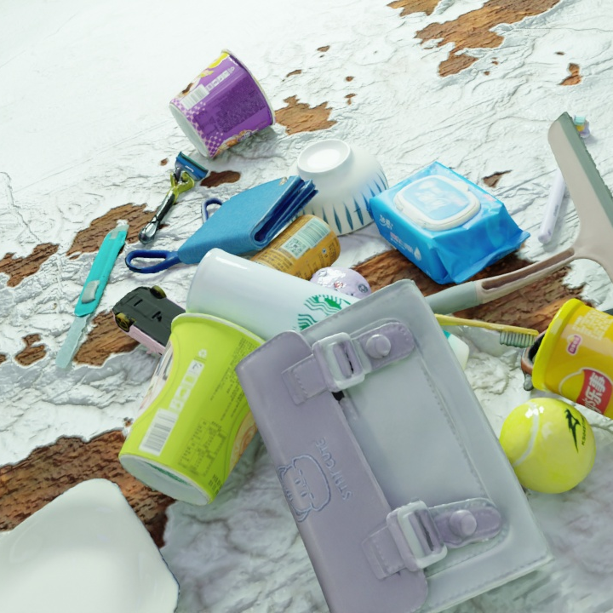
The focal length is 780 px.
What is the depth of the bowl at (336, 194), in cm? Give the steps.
Edges: (340, 139), (340, 235)
Actual size parallel to the image plane ≈ 10.2 cm
Apparent size = 235 - 139 = 96 px
Depth = focal length * actual size / apparent size = 780 * 10.2 / 96 = 82.9 cm
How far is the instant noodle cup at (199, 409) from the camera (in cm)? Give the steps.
Edges: (235, 324), (166, 494)
Actual size parallel to the image plane ≈ 14.7 cm
Apparent size = sqrt((235 - 166)^2 + (494 - 324)^2) = 183 px
Depth = focal length * actual size / apparent size = 780 * 14.7 / 183 = 62.7 cm
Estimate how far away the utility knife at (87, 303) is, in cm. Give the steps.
Edges: (122, 221), (59, 368)
Actual size parallel to the image plane ≈ 17.3 cm
Apparent size = sqrt((122 - 59)^2 + (368 - 221)^2) = 160 px
Depth = focal length * actual size / apparent size = 780 * 17.3 / 160 = 84.3 cm
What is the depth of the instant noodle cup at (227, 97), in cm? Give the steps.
Edges: (185, 133), (257, 82)
Actual size parallel to the image plane ≈ 11.1 cm
Apparent size = sqrt((257 - 185)^2 + (133 - 82)^2) = 88 px
Depth = focal length * actual size / apparent size = 780 * 11.1 / 88 = 98.4 cm
